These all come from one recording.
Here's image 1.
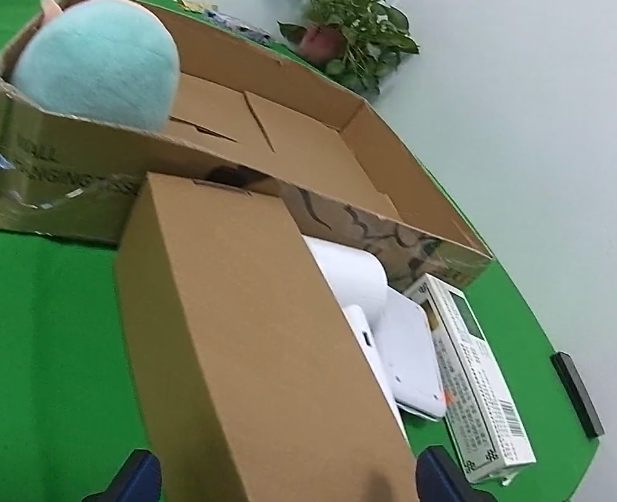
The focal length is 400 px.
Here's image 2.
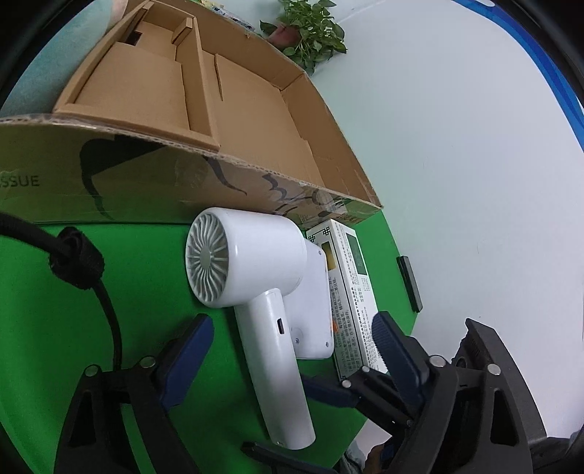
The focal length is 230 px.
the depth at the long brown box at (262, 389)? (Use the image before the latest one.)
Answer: The long brown box at (262, 389) sits 13.6 cm from the camera.
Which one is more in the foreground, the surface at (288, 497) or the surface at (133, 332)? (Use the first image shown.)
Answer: Between the surface at (288, 497) and the surface at (133, 332), the one more in the foreground is the surface at (288, 497).
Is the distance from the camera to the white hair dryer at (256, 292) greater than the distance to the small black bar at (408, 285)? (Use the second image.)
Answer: No
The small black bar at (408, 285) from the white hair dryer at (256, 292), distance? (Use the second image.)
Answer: Going straight from the small black bar at (408, 285) to the white hair dryer at (256, 292) covers 58.1 cm.
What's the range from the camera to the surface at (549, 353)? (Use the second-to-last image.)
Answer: The estimated depth of the surface at (549, 353) from the camera is 67.2 cm.
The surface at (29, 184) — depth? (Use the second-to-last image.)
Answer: From where the picture was taken, the surface at (29, 184) is about 16.6 cm away.
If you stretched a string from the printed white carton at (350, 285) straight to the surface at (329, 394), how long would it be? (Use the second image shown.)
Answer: The direct distance between the printed white carton at (350, 285) and the surface at (329, 394) works out to 11.1 cm.
